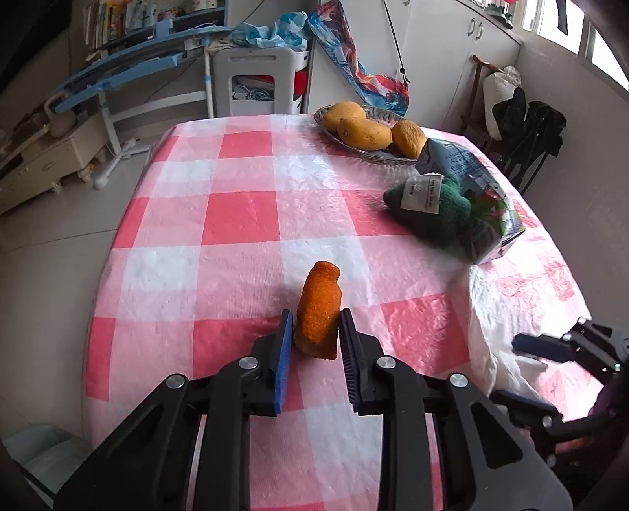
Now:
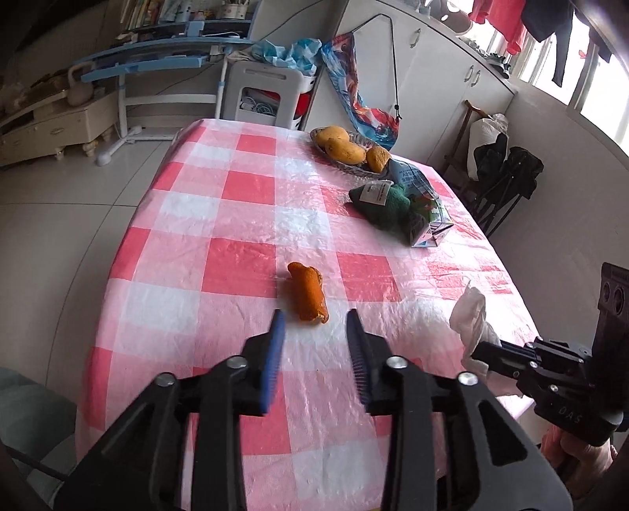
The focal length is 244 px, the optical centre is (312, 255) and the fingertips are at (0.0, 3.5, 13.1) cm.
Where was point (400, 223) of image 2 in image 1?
[458, 234]
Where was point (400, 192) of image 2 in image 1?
[455, 190]
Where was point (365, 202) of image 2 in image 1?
[410, 210]
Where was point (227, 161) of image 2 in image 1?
[207, 179]
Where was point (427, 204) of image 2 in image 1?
[494, 207]
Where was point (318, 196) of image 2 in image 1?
[341, 209]
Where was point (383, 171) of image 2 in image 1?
[423, 158]
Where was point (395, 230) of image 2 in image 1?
[454, 247]
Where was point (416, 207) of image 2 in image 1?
[478, 210]
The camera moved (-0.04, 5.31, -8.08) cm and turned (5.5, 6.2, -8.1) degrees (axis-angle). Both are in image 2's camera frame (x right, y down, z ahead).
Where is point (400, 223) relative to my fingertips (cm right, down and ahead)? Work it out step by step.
Same point in image 1: (458, 234)
Lens distortion: noticeable, but triangulation still works here
Without the rotation = (458, 234) rotated by (-5.5, -6.2, 8.1) degrees = (424, 276)
Parallax in y = 276 - 223 = 53 px
Pixels from centre = 276 - 255 = 21 px
Depth = (focal length * move down - pixels from centre * move ahead) / parallax = (244 * 5.31 - 21 * (-8.08)) / 53 = (1295.64 - (-169.68)) / 53 = 1465.32 / 53 = 27.6 cm
Right of the camera: about 10.5 cm
Down from the camera: about -3.9 cm
Offset = (right, down, depth) - fingertips = (10.5, -3.9, 27.6) - (0.0, 3.5, 13.1) = (10.5, -7.4, 14.5) cm
Between the fingers? no
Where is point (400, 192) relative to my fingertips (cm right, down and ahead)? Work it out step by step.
Same point in image 1: (455, 190)
Lens distortion: noticeable, but triangulation still works here
Without the rotation = (455, 190) rotated by (-5.5, -6.2, 8.1) degrees = (425, 235)
Parallax in y = 235 - 192 = 43 px
Pixels from centre = 235 - 255 = -20 px
Depth = (focal length * move down - pixels from centre * move ahead) / parallax = (244 * 5.31 - (-20) * (-8.08)) / 43 = (1295.64 - 161.6) / 43 = 1134.04 / 43 = 26.4 cm
Right of the camera: about 10.3 cm
Down from the camera: about -7.5 cm
Offset = (right, down, depth) - fingertips = (10.3, -7.5, 26.4) - (0.0, 3.5, 13.1) = (10.3, -11.0, 13.3) cm
Between the fingers? no
